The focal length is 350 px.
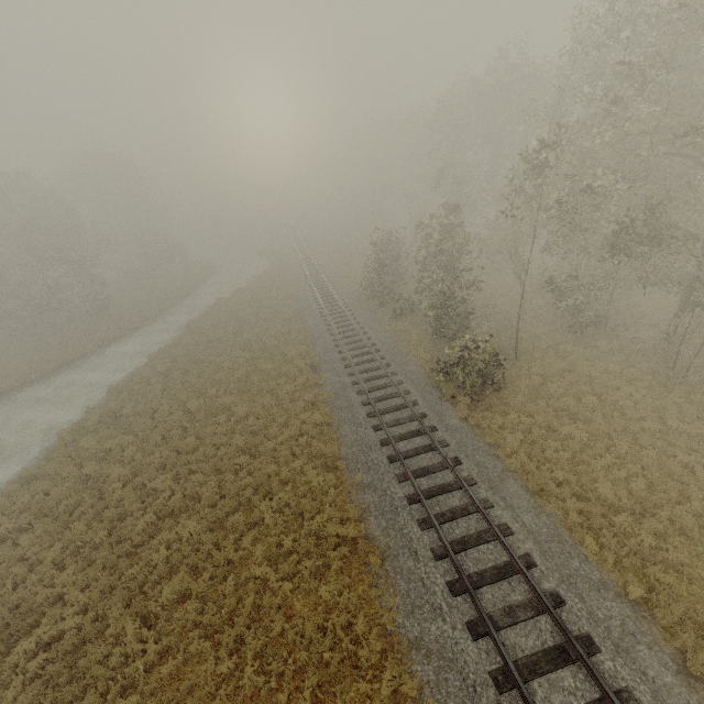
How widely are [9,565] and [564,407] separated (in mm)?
22062

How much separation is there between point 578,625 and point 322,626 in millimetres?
6254

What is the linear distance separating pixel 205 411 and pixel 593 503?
17.4 meters

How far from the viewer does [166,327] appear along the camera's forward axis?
34188 mm

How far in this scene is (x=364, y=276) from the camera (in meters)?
28.5

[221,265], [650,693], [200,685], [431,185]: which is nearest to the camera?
[650,693]

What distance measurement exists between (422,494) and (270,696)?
6.56 m

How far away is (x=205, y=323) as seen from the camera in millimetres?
32500

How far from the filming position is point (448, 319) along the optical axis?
20484mm

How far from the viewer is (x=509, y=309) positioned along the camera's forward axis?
2559 cm

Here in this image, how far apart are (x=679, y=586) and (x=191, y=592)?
1356 centimetres

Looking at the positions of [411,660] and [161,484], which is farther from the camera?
[161,484]

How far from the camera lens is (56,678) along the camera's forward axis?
9336mm

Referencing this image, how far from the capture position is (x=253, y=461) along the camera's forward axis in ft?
51.0

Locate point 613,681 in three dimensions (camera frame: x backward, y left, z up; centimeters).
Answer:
(-730, -542, -684)

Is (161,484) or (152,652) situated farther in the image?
(161,484)

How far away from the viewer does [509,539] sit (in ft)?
33.6

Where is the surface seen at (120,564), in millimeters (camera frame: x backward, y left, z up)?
(-11930, 7847, -7214)

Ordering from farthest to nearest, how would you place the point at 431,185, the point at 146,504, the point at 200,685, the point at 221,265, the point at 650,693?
the point at 221,265, the point at 431,185, the point at 146,504, the point at 200,685, the point at 650,693

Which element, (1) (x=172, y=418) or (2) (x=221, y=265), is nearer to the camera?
(1) (x=172, y=418)

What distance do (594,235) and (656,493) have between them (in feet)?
50.4
